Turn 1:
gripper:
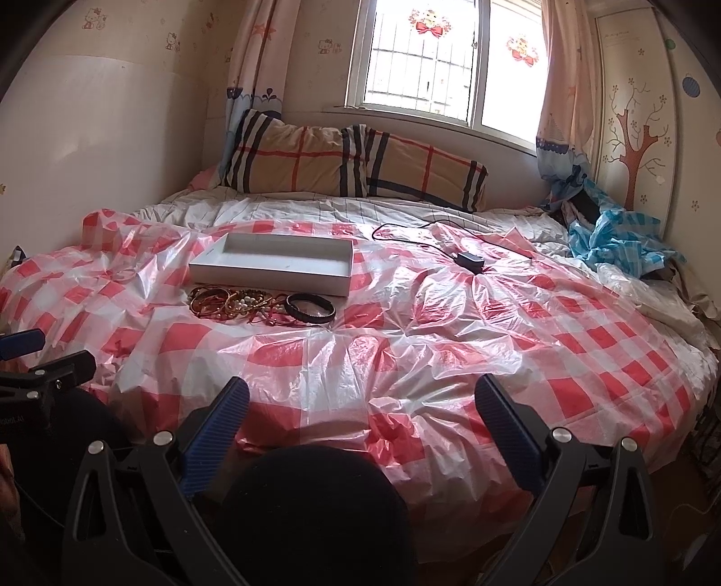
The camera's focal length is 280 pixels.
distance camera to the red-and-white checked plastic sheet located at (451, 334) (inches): 14.6
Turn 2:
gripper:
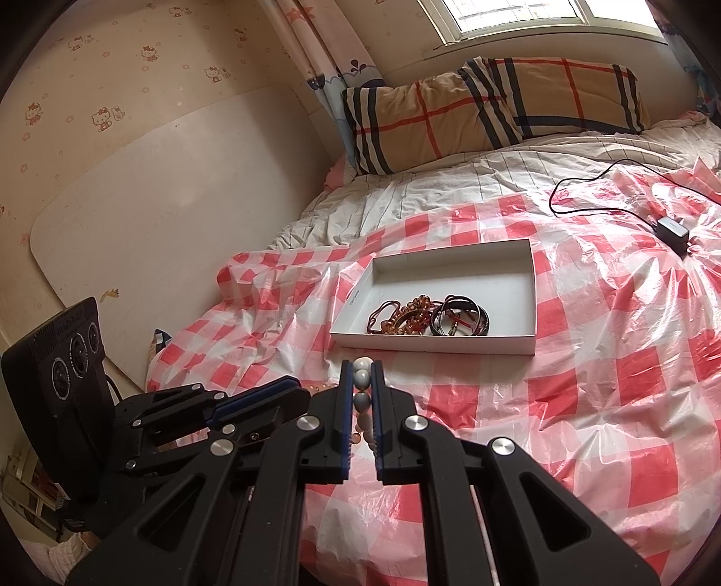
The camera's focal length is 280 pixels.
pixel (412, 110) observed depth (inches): 31.9
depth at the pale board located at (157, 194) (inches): 26.0
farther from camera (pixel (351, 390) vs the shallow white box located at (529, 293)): shallow white box located at (529, 293)
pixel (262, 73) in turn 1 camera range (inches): 36.2
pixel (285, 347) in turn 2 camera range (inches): 18.2
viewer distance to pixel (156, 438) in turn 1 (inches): 2.4
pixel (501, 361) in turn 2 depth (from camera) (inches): 11.4
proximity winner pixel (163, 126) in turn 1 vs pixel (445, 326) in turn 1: pixel (445, 326) in turn 1
